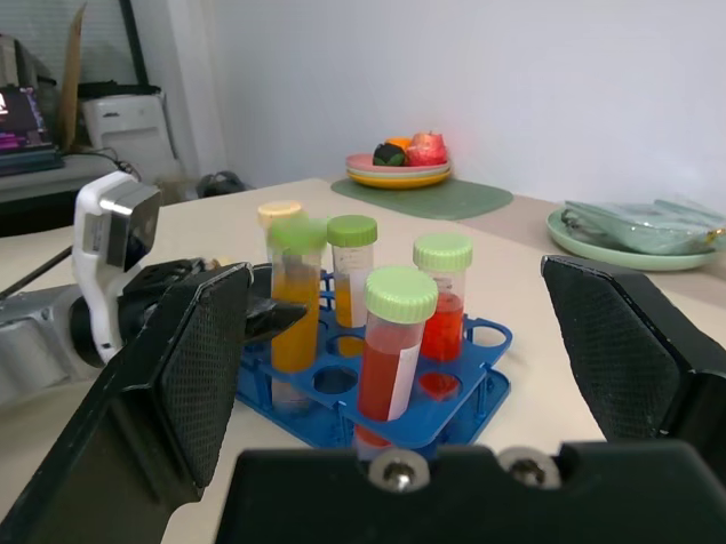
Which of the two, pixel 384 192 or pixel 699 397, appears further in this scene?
pixel 384 192

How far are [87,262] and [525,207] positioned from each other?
66.5 cm

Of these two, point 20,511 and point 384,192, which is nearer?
point 20,511

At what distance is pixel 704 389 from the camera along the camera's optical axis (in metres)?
0.061

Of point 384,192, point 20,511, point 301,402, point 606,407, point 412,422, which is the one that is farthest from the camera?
point 384,192

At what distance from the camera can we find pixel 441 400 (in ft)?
0.861

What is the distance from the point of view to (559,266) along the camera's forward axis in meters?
0.097

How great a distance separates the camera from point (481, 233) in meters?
0.637

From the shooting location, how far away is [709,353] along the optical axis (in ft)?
0.207

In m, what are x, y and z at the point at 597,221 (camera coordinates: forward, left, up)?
(0.562, -0.290, 0.063)

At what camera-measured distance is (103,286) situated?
234 millimetres

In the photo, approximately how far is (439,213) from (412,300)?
536mm

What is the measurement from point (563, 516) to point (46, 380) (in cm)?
30.1

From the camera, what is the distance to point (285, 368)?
290mm

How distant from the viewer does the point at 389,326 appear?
0.227 meters

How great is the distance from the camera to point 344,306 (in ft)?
1.099

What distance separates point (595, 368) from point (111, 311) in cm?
23.7

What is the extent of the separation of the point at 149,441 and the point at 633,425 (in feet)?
0.241

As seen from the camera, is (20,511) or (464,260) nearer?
(20,511)

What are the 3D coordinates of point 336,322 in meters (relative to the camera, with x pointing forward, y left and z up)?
(0.344, 0.020, -0.038)

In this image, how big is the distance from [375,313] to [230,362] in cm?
14.0

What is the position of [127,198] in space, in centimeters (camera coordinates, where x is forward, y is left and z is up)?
(23.1, 12.1, 3.8)

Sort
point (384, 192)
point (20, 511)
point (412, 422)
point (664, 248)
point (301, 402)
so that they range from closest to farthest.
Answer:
point (20, 511) < point (412, 422) < point (301, 402) < point (664, 248) < point (384, 192)
